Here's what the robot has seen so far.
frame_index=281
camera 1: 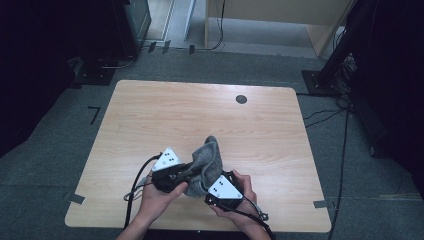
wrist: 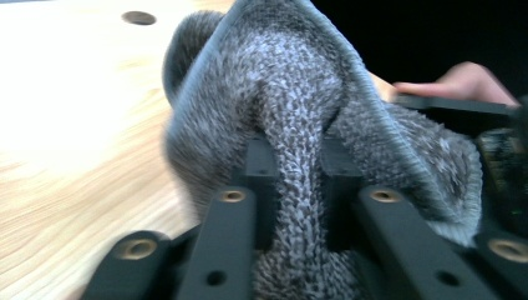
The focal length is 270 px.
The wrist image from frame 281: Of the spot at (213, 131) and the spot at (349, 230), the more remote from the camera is the spot at (213, 131).
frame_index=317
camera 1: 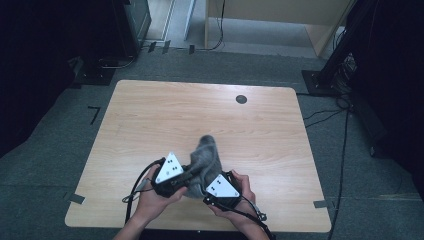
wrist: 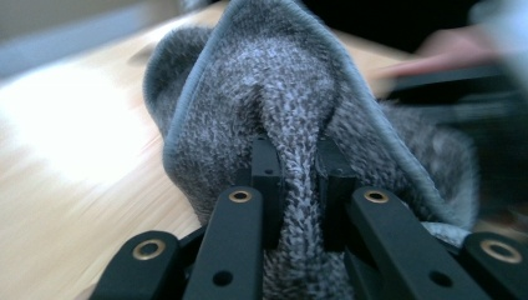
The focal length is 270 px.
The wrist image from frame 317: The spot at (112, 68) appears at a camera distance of 411 mm.
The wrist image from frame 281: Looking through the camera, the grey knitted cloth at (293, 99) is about 100 mm away.
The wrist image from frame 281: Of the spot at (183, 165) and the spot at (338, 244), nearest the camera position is the spot at (338, 244).
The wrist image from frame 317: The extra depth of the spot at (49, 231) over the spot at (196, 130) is 105 mm.
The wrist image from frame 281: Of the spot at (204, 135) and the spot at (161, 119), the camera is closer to the spot at (204, 135).
